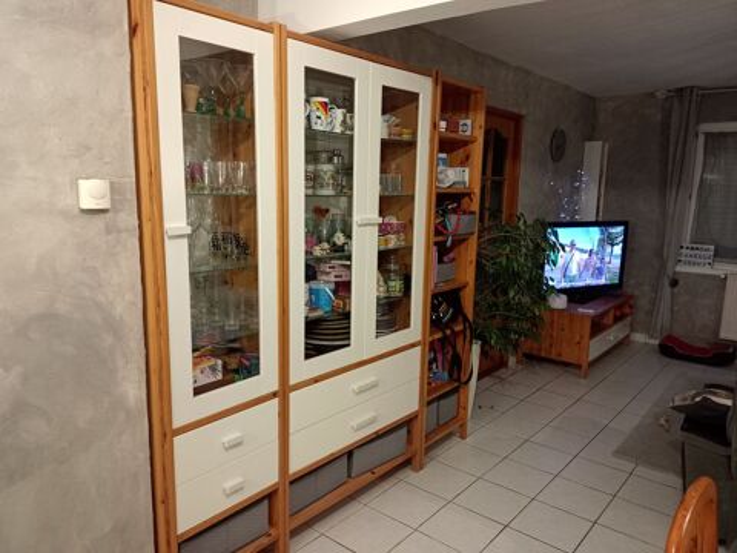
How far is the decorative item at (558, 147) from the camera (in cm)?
518.0
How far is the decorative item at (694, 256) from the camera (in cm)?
526.7
